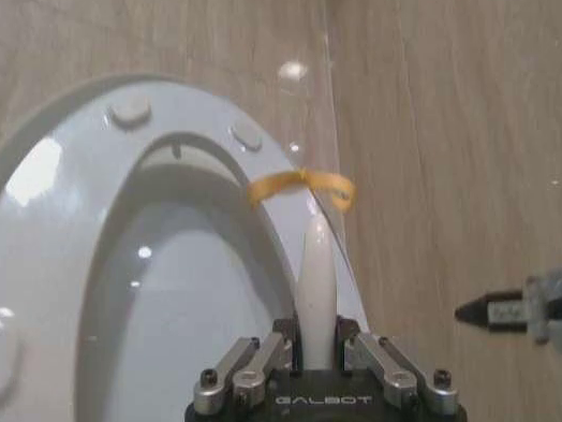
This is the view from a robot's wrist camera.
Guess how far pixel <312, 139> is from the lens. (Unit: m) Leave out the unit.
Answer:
0.876
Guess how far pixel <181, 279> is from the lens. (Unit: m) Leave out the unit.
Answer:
0.368
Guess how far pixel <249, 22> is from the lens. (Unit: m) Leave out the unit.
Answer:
0.863
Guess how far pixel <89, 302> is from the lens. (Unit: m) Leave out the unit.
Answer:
0.295
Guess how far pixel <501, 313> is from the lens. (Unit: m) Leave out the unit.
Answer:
0.214
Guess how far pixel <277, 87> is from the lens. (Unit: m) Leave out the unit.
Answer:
0.853
